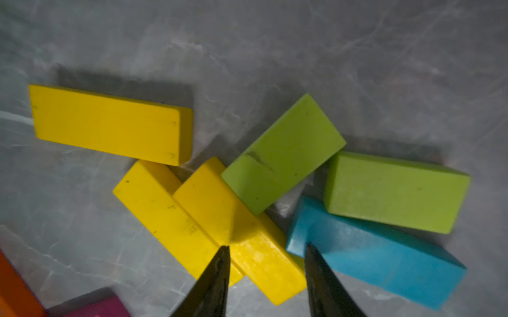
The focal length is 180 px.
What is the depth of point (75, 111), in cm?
10.1
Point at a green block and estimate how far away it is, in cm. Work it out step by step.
Position in the image: (300, 141)
Opposite edges: (235, 192), (327, 117)
Size in pixels = √((327 - 235)² + (192 - 117)²) = 119 px
Real size ≈ 6.0 cm
Distance from the camera = focal length · real size / size in pixels = 180 · 6.0 / 119 = 9.1 cm
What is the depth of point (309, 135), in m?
0.089
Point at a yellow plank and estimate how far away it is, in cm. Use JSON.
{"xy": [147, 186], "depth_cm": 10.7}
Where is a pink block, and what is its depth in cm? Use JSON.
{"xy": [110, 307], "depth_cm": 14.0}
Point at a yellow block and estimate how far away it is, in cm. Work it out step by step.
Position in the image: (143, 130)
Opposite edges: (104, 151), (114, 96)
Size in pixels = √((114 - 104)² + (151 - 96)²) = 56 px
Real size ≈ 3.2 cm
Distance from the camera = focal length · real size / size in pixels = 180 · 3.2 / 56 = 10.3 cm
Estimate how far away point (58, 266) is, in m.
0.151
